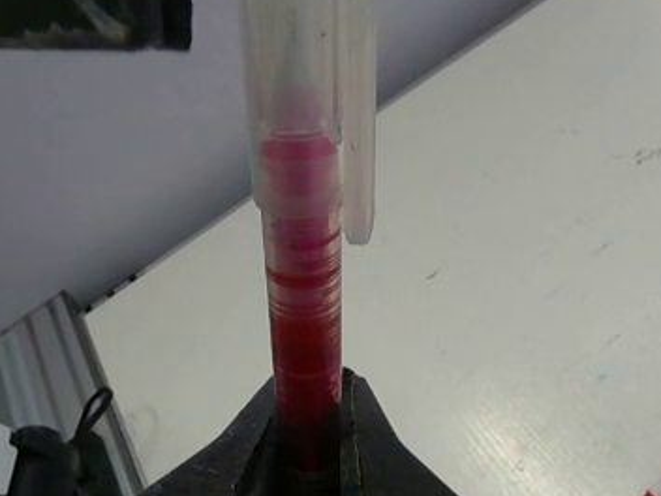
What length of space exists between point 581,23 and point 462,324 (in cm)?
37.5

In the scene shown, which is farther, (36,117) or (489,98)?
(489,98)

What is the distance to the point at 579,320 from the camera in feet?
1.901

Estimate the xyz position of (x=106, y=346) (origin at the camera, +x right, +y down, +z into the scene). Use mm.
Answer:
(-228, 101, 749)

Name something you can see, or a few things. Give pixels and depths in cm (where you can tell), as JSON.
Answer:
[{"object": "clear cap", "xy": [288, 4]}, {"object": "dark red pen", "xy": [299, 324], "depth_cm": 9.5}]

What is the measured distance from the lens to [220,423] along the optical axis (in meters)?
0.643

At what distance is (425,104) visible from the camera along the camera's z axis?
79.5cm

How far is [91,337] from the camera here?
30.20 inches

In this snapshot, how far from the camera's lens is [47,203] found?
2.443 ft

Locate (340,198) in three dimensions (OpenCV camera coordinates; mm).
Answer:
(1, -6, 90)

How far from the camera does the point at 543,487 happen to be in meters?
0.511

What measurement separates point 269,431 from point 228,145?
0.715m

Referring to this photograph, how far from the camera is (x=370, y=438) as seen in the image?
103 mm

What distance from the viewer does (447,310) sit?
629mm

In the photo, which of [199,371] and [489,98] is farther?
[489,98]

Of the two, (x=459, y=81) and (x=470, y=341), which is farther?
(x=459, y=81)

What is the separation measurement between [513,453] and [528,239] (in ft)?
0.648

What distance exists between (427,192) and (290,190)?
2.113 feet
